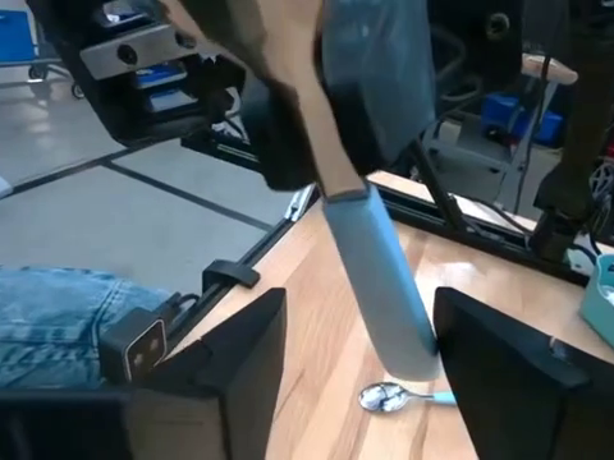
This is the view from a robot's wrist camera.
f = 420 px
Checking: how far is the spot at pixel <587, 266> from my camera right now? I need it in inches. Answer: 23.0
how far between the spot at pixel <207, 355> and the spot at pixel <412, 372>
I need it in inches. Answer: 2.3
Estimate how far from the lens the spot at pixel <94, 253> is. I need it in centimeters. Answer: 164.2
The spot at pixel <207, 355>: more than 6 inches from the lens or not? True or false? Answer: False
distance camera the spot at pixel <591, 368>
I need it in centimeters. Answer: 6.2
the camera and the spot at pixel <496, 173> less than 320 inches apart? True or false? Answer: True
